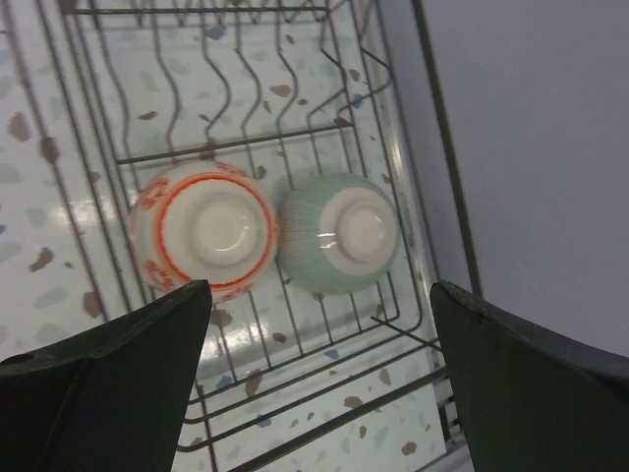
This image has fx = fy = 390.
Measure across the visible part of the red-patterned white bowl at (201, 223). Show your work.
Physical span ≈ 10.4 cm
Opposite edges: (131, 214), (276, 244)
Span in the image = √((276 − 131)² + (244 − 214)²) = 148 px
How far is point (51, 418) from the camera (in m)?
0.06
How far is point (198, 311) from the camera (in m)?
0.14
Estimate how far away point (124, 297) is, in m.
0.30
